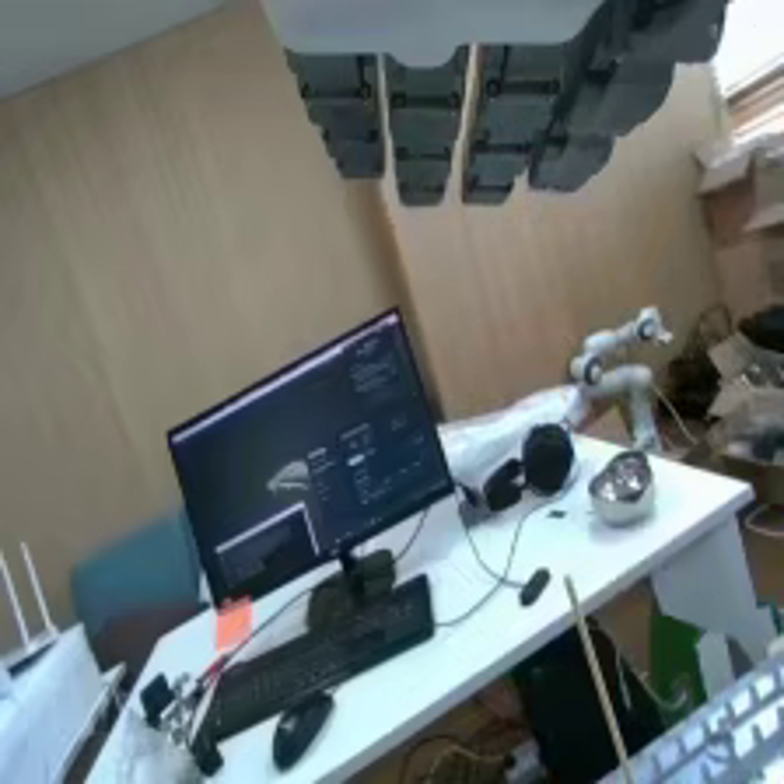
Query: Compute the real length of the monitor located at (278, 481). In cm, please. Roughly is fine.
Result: I'd say 53cm.
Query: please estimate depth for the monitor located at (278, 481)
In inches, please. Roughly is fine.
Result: It's about 40in away.
